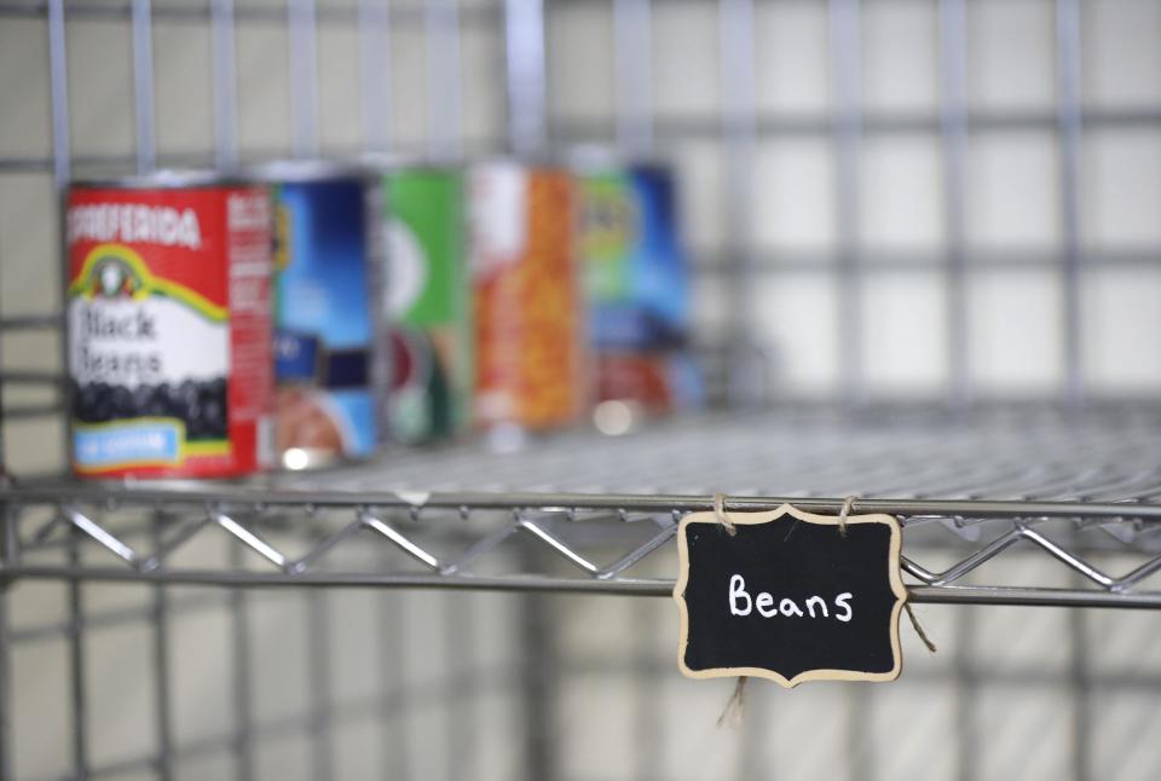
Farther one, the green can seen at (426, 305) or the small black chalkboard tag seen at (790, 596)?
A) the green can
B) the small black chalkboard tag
A)
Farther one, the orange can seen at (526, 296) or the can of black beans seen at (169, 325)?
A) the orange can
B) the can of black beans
A)
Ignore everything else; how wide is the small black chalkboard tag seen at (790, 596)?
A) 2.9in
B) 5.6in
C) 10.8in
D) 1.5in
A)
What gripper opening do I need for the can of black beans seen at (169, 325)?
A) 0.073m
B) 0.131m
A)
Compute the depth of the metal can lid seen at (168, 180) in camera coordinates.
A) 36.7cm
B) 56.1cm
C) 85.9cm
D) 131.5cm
C)
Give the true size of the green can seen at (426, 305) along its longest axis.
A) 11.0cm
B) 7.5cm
A)
